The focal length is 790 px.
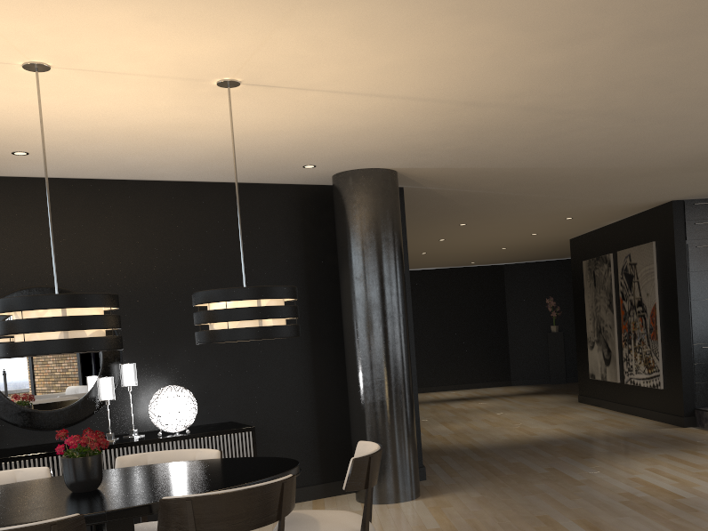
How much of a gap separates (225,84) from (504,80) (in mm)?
1501

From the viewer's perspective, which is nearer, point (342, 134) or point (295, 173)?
point (342, 134)

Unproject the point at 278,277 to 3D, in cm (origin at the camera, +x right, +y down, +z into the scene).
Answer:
(-64, 10, 676)

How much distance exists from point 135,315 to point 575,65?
377cm

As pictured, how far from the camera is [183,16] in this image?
11.0 ft

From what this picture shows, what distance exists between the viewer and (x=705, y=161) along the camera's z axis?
7.11m

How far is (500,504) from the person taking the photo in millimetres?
5908

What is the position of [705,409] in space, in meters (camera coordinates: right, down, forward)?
(4.17, 1.69, 8.99)

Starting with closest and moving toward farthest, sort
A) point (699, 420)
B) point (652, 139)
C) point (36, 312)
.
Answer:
point (36, 312), point (652, 139), point (699, 420)

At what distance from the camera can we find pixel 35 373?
230 inches

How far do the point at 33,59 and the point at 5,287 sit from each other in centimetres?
263

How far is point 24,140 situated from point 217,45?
1.97m

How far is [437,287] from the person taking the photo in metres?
17.4

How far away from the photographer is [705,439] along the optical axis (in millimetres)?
8161

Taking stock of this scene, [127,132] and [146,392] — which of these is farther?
[146,392]

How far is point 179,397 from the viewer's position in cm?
574

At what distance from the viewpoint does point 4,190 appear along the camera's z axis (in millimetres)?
5935

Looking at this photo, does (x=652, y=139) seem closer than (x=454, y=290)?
Yes

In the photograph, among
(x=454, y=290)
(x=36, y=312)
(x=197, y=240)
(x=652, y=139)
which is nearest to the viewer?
(x=36, y=312)

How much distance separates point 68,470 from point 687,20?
11.5 ft

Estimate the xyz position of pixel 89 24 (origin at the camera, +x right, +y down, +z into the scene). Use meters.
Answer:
(-1.07, -0.96, 3.38)

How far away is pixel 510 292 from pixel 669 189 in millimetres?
8989

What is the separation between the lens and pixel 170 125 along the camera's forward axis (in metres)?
4.92
